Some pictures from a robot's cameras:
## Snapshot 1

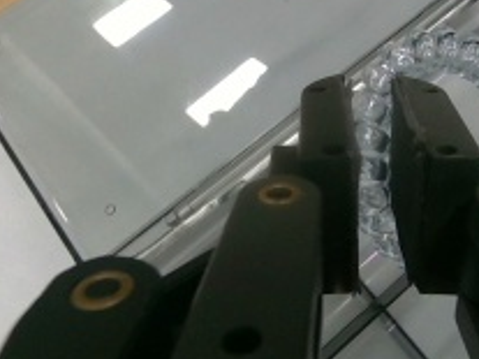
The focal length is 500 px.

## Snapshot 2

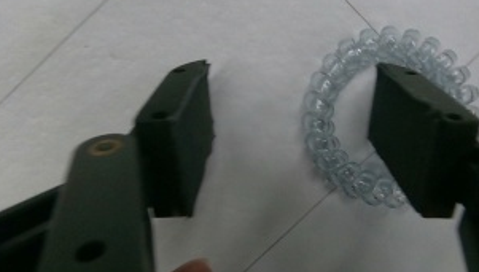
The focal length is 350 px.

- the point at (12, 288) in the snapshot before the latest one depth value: 7.8 in.
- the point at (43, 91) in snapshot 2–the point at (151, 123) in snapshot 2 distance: 2.5 in.
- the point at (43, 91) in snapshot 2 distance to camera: 4.6 in.
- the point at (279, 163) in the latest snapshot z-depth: 4.3 in.
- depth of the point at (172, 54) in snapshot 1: 8.2 in.
